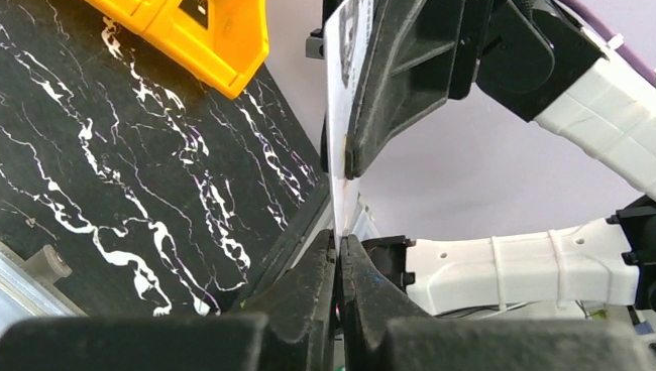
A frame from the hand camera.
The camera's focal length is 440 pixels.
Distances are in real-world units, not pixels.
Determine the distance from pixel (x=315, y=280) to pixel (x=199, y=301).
32.3 centimetres.
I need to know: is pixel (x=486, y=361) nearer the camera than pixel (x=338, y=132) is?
Yes.
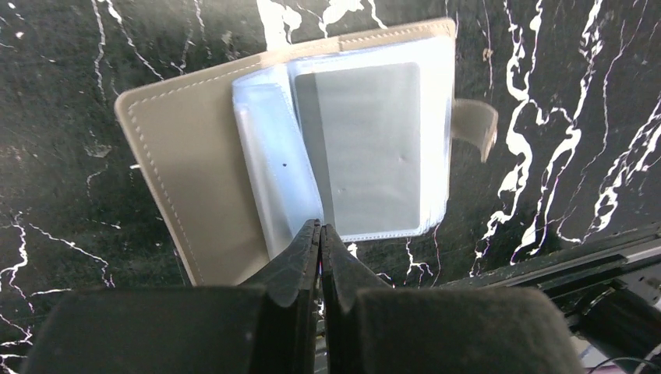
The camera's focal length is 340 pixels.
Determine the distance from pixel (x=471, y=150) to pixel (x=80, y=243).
21.7 centimetres.
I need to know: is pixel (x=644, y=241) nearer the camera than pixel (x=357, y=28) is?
No.
